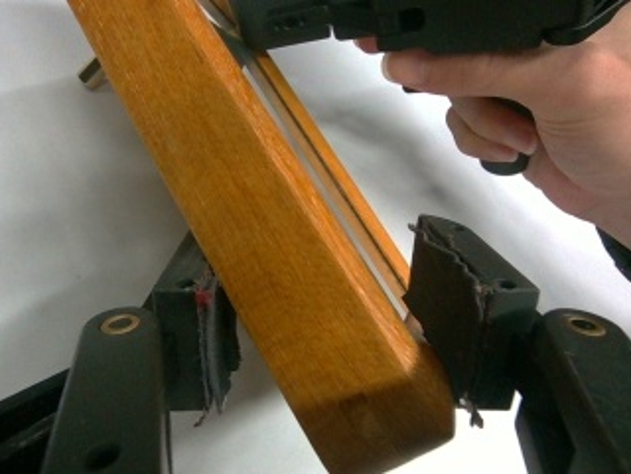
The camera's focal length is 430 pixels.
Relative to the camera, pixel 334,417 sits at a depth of 8.5 cm.
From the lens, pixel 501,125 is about 18.7 cm away.
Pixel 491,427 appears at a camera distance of 18.7 cm.
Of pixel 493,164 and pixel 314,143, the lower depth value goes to pixel 314,143.
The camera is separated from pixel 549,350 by 6.8 cm.
